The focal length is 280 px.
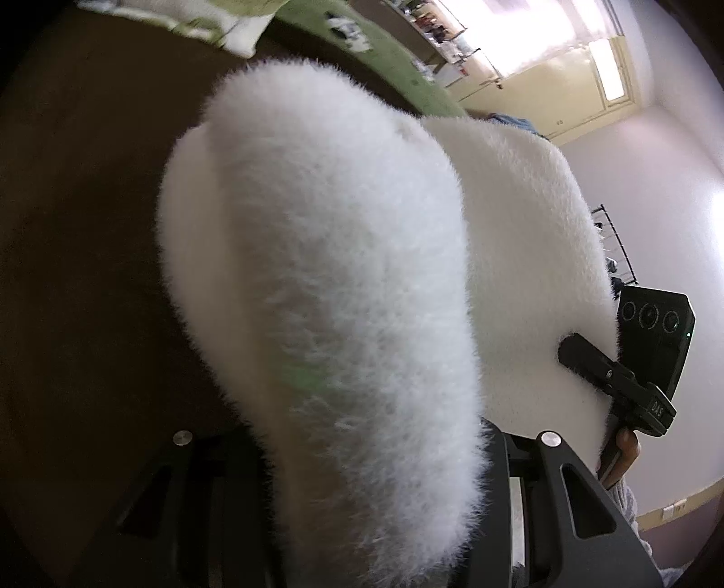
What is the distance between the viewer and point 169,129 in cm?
17.0

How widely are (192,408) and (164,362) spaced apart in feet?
0.099

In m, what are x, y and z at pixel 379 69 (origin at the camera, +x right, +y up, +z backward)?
(0.034, 0.471, -0.425)

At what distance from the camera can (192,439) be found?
0.211 feet

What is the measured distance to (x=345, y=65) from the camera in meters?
0.408

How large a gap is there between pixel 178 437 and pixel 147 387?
0.268 feet

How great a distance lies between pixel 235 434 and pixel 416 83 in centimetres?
69.7

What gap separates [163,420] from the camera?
0.114 meters

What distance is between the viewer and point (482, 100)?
166.2cm

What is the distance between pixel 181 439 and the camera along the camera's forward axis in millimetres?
63

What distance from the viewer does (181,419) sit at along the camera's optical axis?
0.121 m

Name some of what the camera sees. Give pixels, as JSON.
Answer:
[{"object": "white fluffy garment", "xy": [326, 281]}]

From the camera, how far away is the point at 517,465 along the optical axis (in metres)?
0.069

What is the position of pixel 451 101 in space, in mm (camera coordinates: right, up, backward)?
(241, 539, -590)
